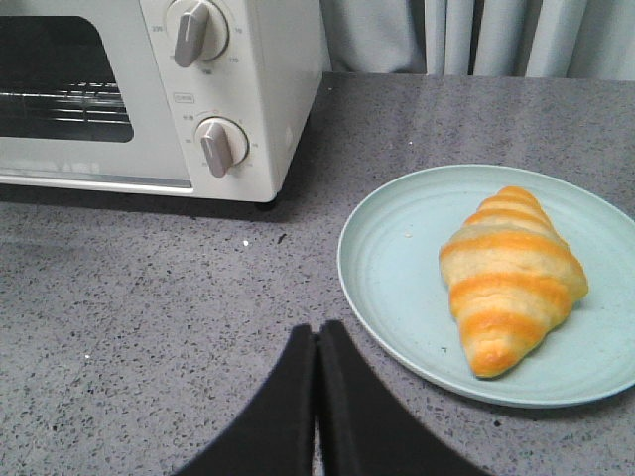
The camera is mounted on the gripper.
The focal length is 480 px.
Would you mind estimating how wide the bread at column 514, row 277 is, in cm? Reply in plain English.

Best guess: 8 cm.

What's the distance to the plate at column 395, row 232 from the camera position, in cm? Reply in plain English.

Close to 36 cm.

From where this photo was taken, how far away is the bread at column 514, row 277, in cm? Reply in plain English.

Depth: 27 cm.

